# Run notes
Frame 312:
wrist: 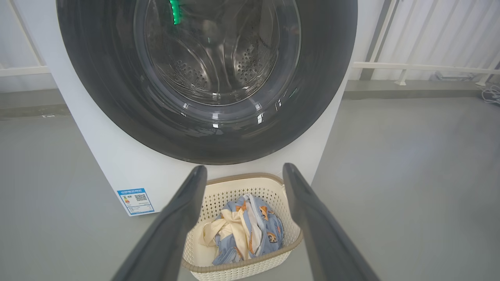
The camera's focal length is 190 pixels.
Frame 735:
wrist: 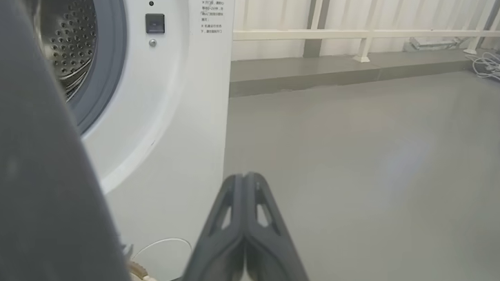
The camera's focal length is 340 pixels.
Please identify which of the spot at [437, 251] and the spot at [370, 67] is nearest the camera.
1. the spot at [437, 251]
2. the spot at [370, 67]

1

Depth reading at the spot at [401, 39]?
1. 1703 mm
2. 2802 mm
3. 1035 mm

1

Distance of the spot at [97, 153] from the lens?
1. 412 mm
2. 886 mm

1

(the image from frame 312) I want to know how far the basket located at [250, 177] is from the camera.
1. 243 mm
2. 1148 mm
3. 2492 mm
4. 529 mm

4

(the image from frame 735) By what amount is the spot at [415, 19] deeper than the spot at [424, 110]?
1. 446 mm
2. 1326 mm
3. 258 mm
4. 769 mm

3

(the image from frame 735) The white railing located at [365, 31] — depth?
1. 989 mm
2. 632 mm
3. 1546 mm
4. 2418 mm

3

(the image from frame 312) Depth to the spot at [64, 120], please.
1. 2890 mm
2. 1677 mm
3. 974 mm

3

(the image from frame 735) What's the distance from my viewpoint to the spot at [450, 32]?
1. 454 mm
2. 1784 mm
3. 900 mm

2

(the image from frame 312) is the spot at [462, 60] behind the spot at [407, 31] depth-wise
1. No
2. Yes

2

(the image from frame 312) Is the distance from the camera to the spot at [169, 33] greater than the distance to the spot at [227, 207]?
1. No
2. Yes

1

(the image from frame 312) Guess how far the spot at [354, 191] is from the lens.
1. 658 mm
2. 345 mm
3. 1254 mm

1

